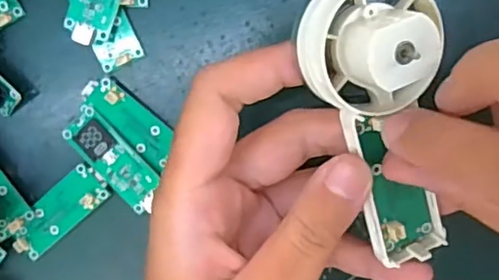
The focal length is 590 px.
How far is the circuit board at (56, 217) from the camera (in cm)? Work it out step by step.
Endpoints: (15, 249), (99, 175)
Real span ≈ 4.9 cm
Span in the image = √((99 − 15)² + (249 − 175)²) = 112 px
Depth = focal length × real span ÷ span in the image = 590 × 4.9 ÷ 112 = 25.8 cm
